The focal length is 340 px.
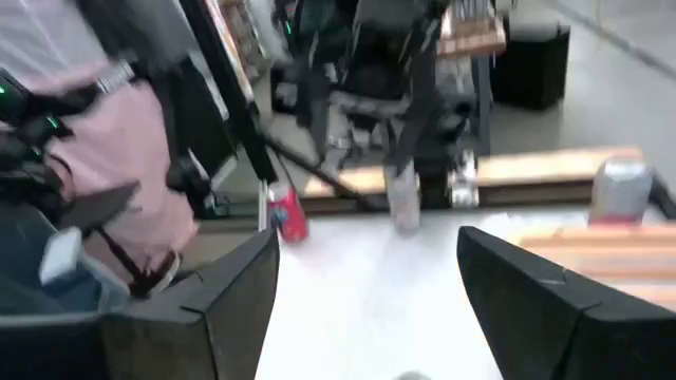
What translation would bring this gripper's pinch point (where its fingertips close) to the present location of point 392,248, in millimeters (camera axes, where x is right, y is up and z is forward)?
(98, -97, 566)

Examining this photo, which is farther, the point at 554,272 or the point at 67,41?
the point at 67,41

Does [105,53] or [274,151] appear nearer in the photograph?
[274,151]

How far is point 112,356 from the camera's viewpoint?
0.037 meters

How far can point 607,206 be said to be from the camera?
0.472 meters

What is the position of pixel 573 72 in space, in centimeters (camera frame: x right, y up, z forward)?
(180.2, 89.5, 260.8)

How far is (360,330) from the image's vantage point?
54.1cm

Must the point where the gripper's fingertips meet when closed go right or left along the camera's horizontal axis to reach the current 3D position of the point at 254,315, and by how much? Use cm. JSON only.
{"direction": "left", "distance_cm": 3.0}

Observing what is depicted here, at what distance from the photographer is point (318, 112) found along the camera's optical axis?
295 mm

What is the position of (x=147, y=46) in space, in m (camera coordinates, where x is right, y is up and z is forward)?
(-1.221, 0.918, 2.203)

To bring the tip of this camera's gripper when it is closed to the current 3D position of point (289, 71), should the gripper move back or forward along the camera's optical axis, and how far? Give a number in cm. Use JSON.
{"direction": "forward", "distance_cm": 18.3}

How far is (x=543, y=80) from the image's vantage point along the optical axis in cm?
215.7

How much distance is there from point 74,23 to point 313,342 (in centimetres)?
230.4

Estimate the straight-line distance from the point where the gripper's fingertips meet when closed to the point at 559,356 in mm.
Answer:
56

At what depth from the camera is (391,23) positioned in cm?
26.9

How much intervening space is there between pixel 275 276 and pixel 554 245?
367 mm

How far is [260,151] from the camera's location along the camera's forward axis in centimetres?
75.1

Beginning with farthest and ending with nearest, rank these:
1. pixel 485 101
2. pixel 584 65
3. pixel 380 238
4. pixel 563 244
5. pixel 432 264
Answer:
pixel 584 65 > pixel 485 101 > pixel 380 238 > pixel 432 264 > pixel 563 244

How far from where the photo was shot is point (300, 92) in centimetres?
29.9

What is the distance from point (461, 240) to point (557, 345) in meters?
0.042

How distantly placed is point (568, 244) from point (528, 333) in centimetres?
35.2

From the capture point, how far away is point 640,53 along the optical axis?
7.908ft

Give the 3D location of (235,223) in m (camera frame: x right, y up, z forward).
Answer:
(-0.260, -0.086, 0.880)

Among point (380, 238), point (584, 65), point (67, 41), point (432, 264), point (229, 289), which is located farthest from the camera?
point (584, 65)

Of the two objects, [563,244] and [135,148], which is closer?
[563,244]

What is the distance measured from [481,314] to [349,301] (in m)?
0.529

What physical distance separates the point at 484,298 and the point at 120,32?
2.624m
